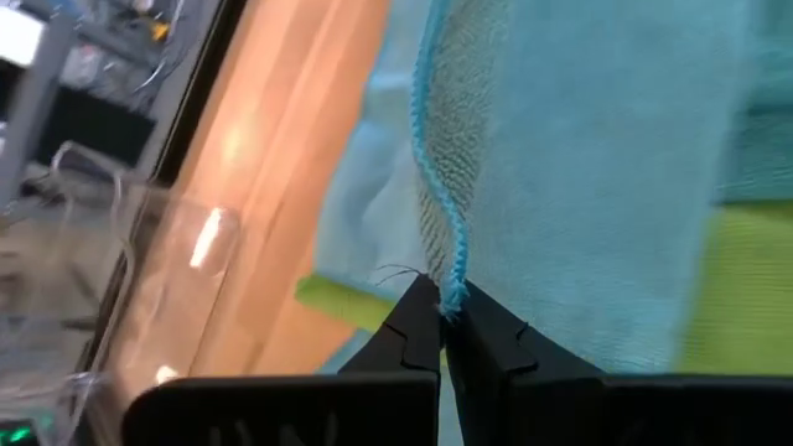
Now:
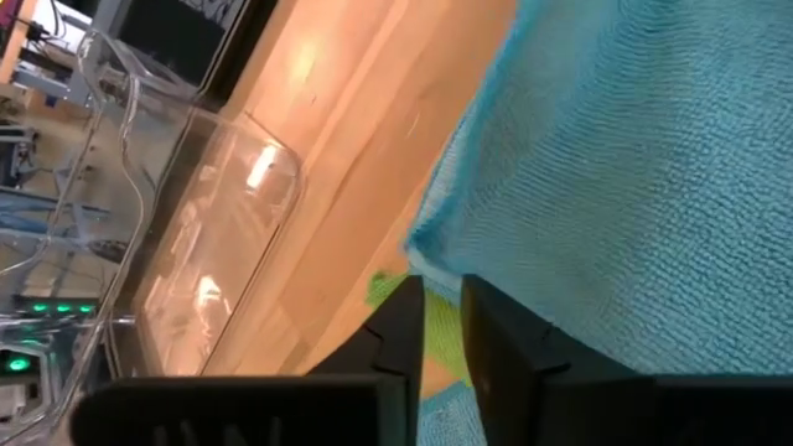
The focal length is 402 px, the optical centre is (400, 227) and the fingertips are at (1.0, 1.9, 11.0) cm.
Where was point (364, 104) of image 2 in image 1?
[281, 165]
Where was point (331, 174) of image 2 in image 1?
[263, 219]
